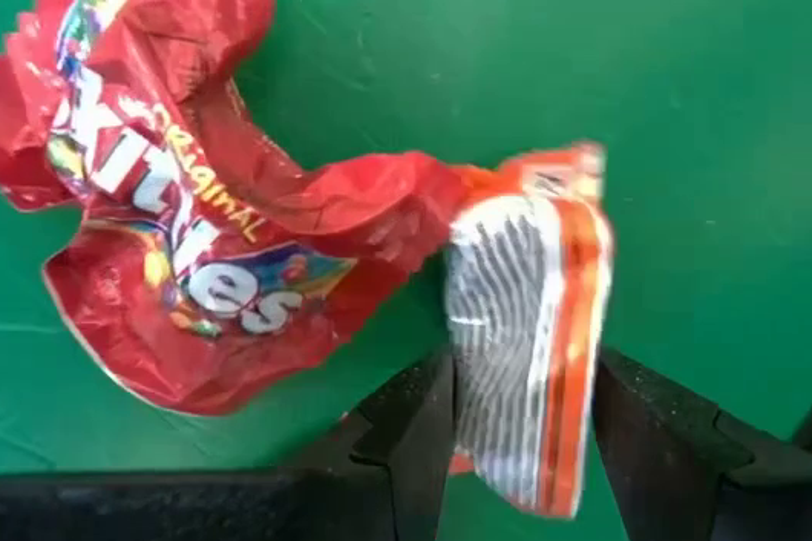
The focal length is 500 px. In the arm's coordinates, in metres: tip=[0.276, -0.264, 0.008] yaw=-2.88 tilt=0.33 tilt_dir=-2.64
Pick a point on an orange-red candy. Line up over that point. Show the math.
Orange-red candy: at (529, 353)
Going straight down, the gripper lands at: (523, 367)
Gap right in the picture ≈ -0.005 m
Gap up in the picture ≈ 0.011 m
Picture right, in the arm's axes = (cos(yaw), sin(yaw)) = (cos(-2.88), sin(-2.88)) = (-0.966, -0.259)
Picture up, in the arm's axes = (-sin(yaw), cos(yaw)) = (0.259, -0.966)
Move = gap right × picture right + gap up × picture up = -0.005 × (-0.966, -0.259) + 0.011 × (0.259, -0.966) = (0.008, -0.009) m
Target = tip + move = (0.276, -0.264) + (0.008, -0.009) = (0.284, -0.273) m
Distance to move = √(0.008² + (-0.009)²) = 0.012 m
Lined up to begin with (within 0.02 m)? 0.012 < 0.02, so yes
